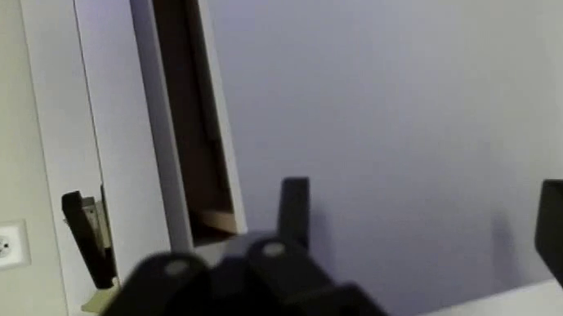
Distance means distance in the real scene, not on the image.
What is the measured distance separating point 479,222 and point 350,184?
0.048 meters

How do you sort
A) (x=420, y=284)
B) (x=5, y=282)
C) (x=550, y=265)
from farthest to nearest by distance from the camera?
1. (x=5, y=282)
2. (x=420, y=284)
3. (x=550, y=265)

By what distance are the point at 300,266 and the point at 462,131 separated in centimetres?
11.8

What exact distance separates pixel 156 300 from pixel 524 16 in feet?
0.589

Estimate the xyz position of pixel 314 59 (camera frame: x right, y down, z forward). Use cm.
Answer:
(1.2, -3.5, 20.9)

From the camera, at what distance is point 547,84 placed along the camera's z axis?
219 millimetres

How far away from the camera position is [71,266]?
101.1 cm

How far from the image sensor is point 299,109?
206mm

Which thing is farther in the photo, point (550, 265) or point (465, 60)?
point (465, 60)

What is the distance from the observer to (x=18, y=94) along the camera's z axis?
101.0cm

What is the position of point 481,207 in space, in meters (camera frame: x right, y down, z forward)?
(0.071, 0.018, 0.210)

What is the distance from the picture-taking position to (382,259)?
0.667ft

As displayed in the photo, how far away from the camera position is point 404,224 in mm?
206

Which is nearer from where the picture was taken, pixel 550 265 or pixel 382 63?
pixel 550 265

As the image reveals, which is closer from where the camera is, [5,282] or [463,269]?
[463,269]

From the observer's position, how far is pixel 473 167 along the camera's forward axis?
212 millimetres

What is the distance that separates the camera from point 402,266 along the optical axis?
0.668 feet

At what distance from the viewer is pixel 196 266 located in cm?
11.7

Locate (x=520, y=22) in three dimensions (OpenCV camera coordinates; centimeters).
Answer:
(9.0, -5.1, 22.1)

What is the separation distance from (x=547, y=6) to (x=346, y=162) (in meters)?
0.100

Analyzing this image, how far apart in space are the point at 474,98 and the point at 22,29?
963 millimetres

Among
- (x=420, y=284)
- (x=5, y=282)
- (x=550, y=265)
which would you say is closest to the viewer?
(x=550, y=265)
